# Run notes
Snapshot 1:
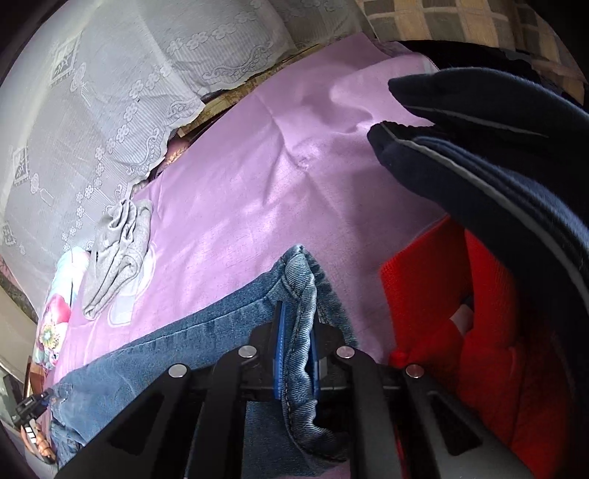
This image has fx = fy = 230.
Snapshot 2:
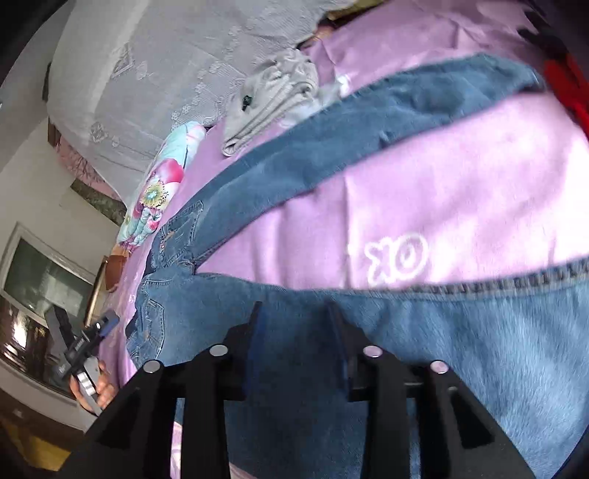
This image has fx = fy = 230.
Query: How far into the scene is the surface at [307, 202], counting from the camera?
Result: ~19.8 cm
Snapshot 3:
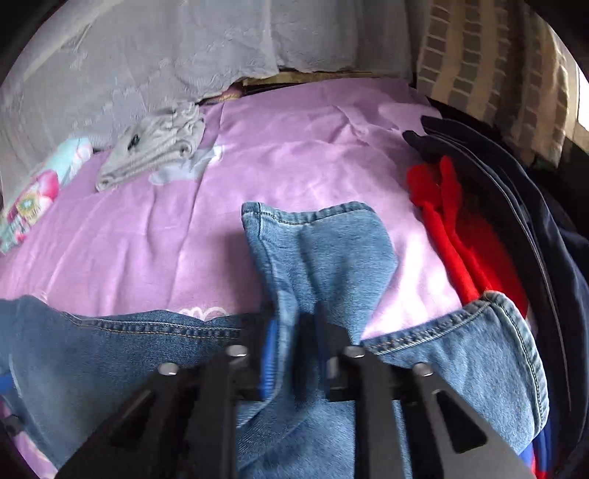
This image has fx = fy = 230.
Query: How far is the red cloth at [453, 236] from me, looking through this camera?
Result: ~16.7 cm
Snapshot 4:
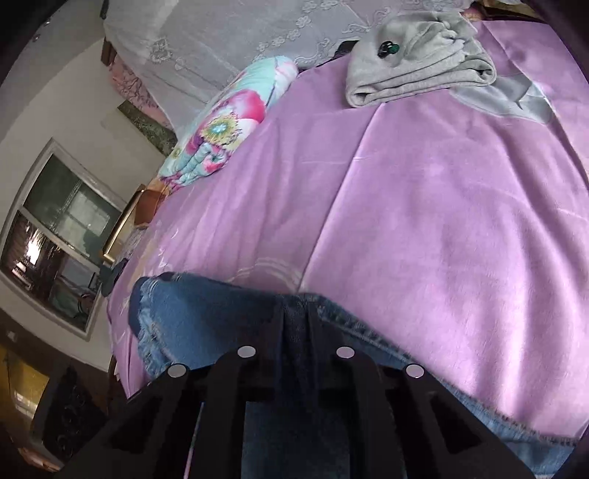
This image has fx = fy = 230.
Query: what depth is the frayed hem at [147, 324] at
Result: ~19.9 cm
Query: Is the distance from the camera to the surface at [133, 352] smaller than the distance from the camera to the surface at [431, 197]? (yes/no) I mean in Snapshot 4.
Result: no
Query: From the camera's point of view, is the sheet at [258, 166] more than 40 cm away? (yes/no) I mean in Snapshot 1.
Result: no
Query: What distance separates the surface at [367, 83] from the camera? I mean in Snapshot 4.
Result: ~24.6 cm
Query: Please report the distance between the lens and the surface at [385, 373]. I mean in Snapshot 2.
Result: ~6.4 cm
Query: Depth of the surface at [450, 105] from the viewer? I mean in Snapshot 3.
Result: ~31.2 cm
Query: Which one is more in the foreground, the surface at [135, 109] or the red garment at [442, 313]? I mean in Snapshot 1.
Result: the red garment at [442, 313]
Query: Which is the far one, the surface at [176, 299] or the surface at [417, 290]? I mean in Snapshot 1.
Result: the surface at [176, 299]
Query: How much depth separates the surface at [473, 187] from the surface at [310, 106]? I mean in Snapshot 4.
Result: ~23.9 cm
